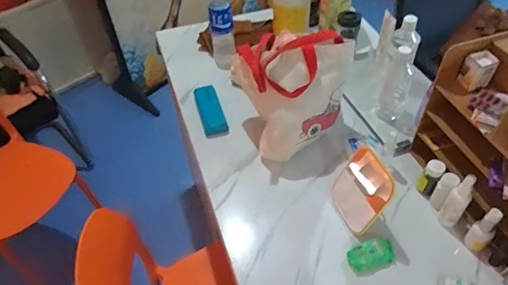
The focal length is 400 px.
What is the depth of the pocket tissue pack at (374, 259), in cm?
75.4
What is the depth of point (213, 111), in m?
1.008
